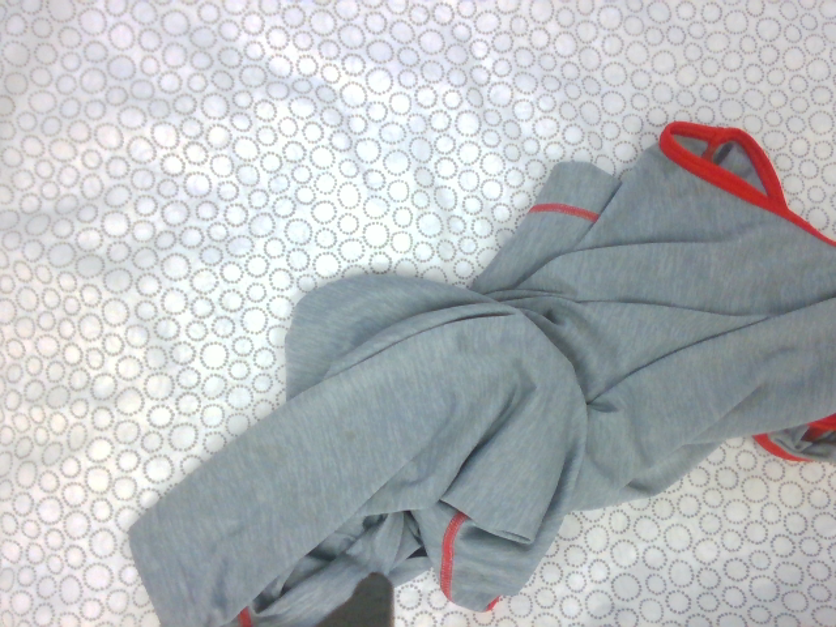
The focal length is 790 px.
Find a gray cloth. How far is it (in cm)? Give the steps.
Position in the image: (651, 332)
Edges: (418, 280), (552, 540)
Span in pixels = sqrt((552 - 418)^2 + (540 - 280)^2) = 292 px
Physical span: about 16.8 cm
Distance from the camera = focal length * physical span / span in pixels = 790 * 16.8 / 292 = 45.5 cm
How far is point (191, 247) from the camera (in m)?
0.479
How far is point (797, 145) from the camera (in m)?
0.510
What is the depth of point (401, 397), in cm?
44.3
